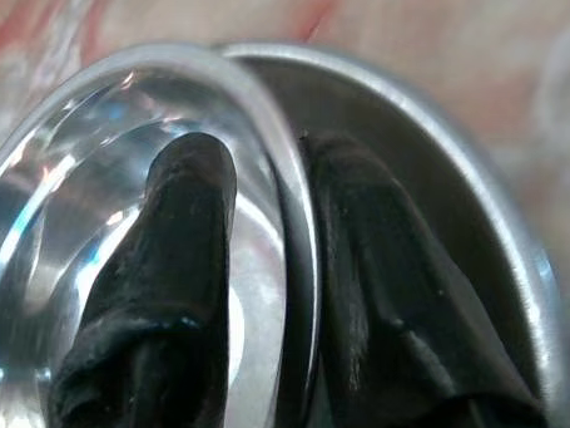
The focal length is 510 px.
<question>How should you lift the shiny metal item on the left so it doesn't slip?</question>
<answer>Pinch it firmly and lift slowly.</answer>
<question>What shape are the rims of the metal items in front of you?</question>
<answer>Their rims are curved and look round.</answer>
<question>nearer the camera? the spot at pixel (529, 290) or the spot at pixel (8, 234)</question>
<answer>spot at pixel (529, 290)</answer>
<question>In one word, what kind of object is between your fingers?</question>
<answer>Bowl</answer>
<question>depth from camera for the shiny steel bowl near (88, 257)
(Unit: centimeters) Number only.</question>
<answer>16.9</answer>
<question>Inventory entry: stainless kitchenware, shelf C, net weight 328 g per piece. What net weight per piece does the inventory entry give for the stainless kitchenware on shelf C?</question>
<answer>328 g per piece</answer>
